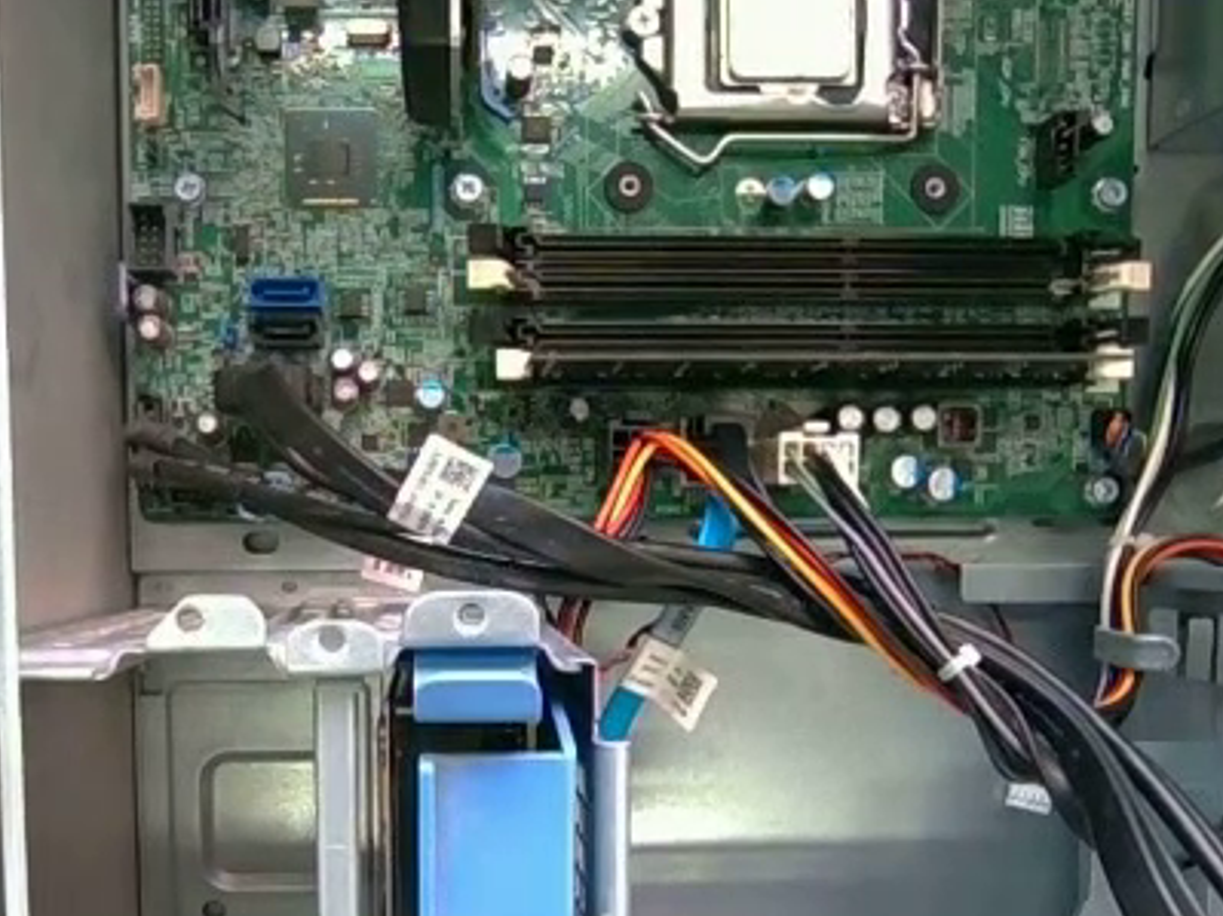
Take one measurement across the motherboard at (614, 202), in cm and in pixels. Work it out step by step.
Real span ≈ 24.2 cm
Endpoints: (130, 202), (1132, 202)
Span in pixels = 1132 - 130 = 1002 px
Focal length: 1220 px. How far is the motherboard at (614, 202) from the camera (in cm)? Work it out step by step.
Distance = focal length * real span / span in pixels = 1220 * 24.2 / 1002 = 29.5 cm
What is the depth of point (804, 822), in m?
0.323
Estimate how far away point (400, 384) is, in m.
0.289
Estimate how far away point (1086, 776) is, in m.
0.233
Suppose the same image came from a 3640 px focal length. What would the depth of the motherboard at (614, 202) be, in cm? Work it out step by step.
Distance = focal length * real span / span in pixels = 3640 * 24.2 / 1002 = 87.9 cm
